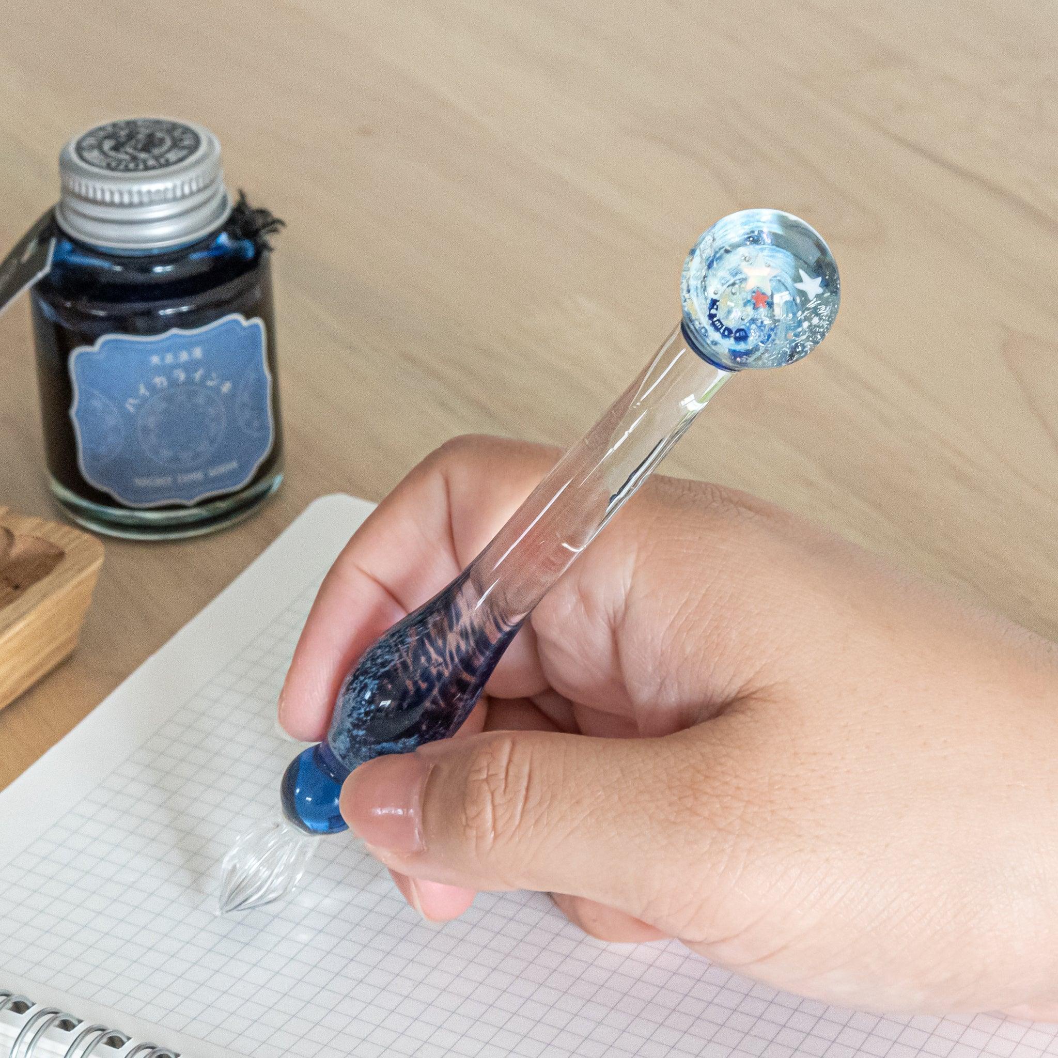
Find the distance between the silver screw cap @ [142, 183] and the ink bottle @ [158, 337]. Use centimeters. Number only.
3

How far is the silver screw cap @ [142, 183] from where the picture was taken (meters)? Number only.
0.39

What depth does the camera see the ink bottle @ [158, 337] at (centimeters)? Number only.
41

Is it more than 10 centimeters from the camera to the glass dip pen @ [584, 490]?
yes

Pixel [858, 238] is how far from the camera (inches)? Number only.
21

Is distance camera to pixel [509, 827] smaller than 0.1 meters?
no

